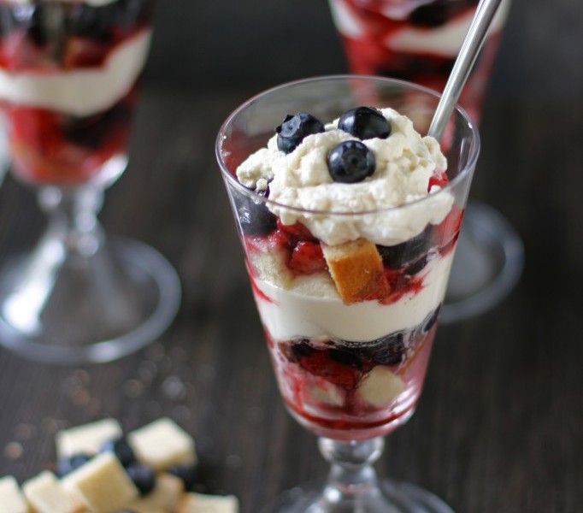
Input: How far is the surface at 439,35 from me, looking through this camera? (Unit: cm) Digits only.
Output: 59.0
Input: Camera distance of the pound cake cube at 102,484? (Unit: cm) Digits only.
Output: 53.1
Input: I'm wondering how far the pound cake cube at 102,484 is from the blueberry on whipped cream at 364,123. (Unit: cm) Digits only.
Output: 17.2
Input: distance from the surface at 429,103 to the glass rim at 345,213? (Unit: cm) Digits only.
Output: 7.7
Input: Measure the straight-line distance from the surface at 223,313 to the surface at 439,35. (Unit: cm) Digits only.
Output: 14.9
